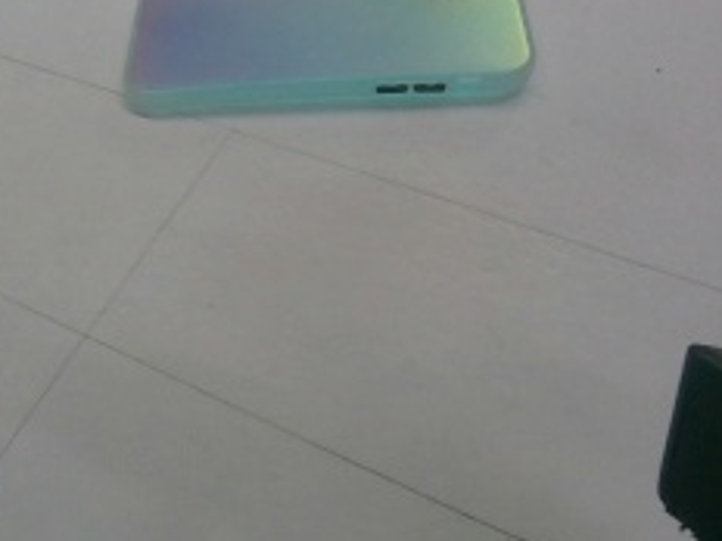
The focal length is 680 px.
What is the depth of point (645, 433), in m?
0.18
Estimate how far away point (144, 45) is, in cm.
26.3
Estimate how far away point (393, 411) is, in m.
0.19
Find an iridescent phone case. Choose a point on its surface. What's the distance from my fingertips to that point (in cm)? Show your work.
Where the fingertips would meet: at (316, 368), depth ≈ 11.2 cm
Iridescent phone case: at (328, 35), depth ≈ 25.3 cm
Ahead = object depth − fingertip depth = 25.3 − 11.2 = 14.1 cm
Right of the fingertips ≈ 1.6 cm
Down from the fingertips ≈ -11.7 cm
Straight-line distance = √(ahead² + right² + down²) = √(14.1² + 1.6² + (-11.7)²) = 18.4 cm
